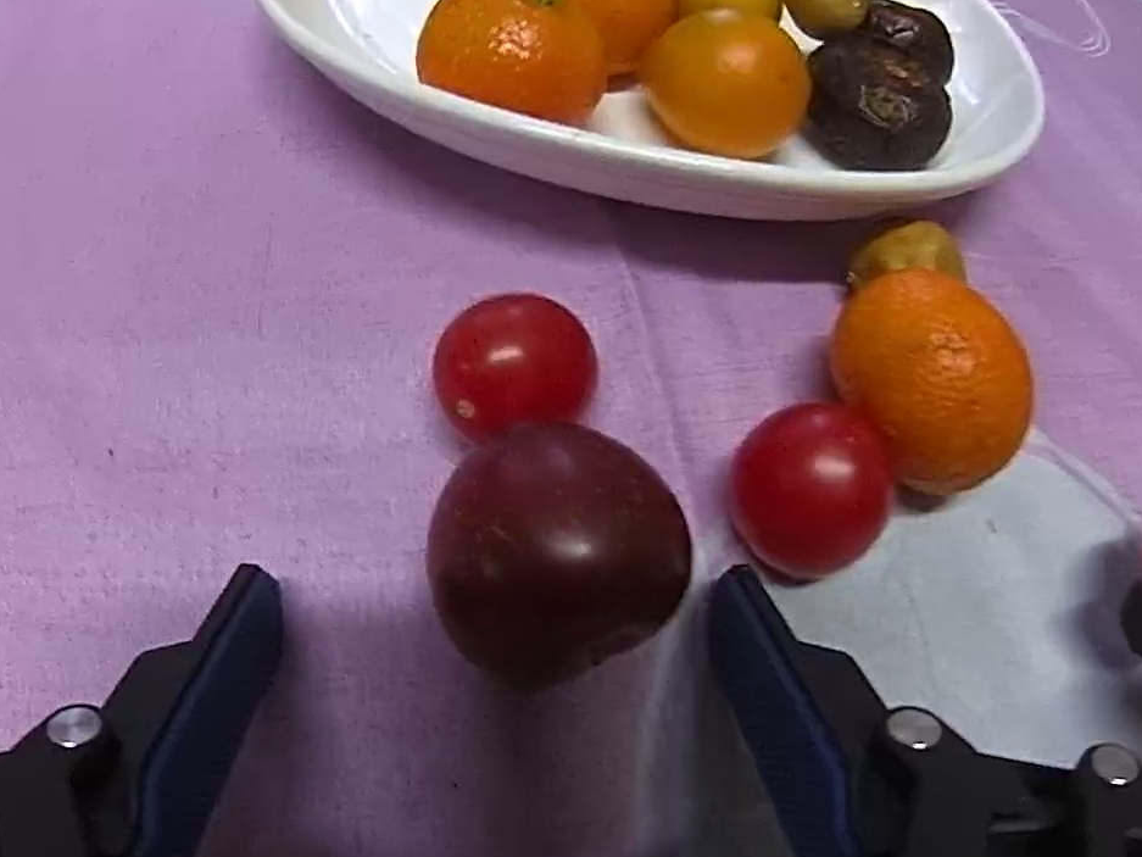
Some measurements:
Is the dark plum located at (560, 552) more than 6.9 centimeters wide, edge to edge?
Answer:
No
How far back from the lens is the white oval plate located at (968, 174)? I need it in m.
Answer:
It's about 0.14 meters away.
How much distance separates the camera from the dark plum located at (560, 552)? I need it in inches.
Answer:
Maybe 4 inches.
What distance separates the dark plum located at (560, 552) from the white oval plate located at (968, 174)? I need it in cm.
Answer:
It's about 13 centimeters.
